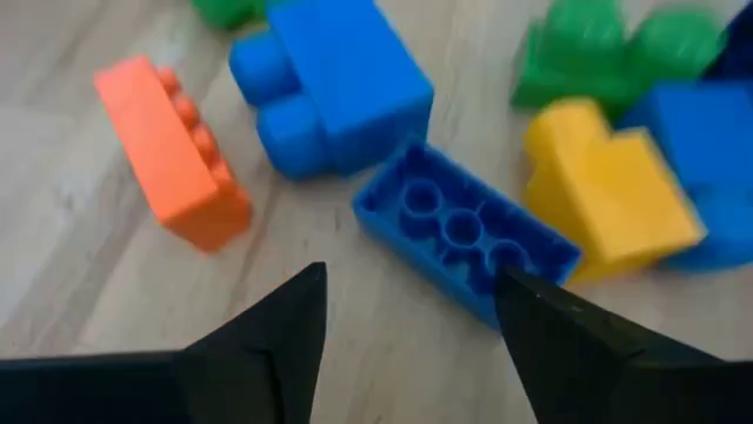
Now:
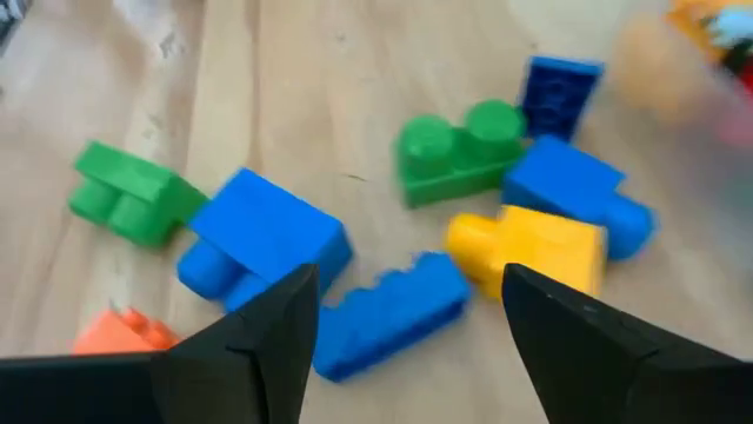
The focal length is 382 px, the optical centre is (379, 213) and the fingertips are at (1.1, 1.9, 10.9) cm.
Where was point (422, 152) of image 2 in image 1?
[571, 28]
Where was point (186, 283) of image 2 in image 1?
[235, 74]
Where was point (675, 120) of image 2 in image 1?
out of view
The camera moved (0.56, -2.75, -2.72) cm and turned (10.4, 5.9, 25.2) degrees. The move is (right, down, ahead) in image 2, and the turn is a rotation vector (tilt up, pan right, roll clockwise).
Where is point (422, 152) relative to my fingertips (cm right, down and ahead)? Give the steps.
In image 1: (571, 28)
Lens distortion: small
With the camera's turn undone = (571, 28) rotated by (-10.4, -5.9, -25.2) degrees = (441, 63)
Parallax in y = 63 - 152 = -89 px
Pixels from centre = 63 - 213 = -150 px
Depth = (focal length * move down - pixels from centre * move ahead) / parallax = (382 * (-2.75) - (-150) * (-2.72)) / (-89) = (-1050.5 - 408) / (-89) = -1458.5 / (-89) = 16.4 cm
Right of the camera = (x - centre x) * depth / focal length = (422 - 379) * 16.4 / 382 = 1.8 cm
Down from the camera = (y - centre y) * depth / focal length = (152 - 213) * 16.4 / 382 = -2.6 cm
From the fingertips = (right, down, depth) - fingertips = (1.8, -2.6, 16.4) - (1.1, 1.9, 10.9) = (0.7, -4.5, 5.5) cm
Between the fingers? no
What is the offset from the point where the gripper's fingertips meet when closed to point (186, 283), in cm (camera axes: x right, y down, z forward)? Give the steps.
In image 1: (235, 74)
Lens distortion: small
With the camera's turn undone = (235, 74) rotated by (-10.4, -5.9, -25.2) degrees = (163, 224)
Parallax in y = 224 - 283 = -59 px
Pixels from centre = 224 - 213 = 11 px
Depth = (focal length * move down - pixels from centre * move ahead) / parallax = (382 * (-2.75) - 11 * (-2.72)) / (-59) = (-1050.5 - (-29.92)) / (-59) = -1020.58 / (-59) = 17.3 cm
Right of the camera: about -8.9 cm
Down from the camera: about 3.2 cm
From the fingertips = (right, down, depth) - fingertips = (-8.9, 3.2, 17.3) - (1.1, 1.9, 10.9) = (-10.0, 1.3, 6.4) cm
Between the fingers? no
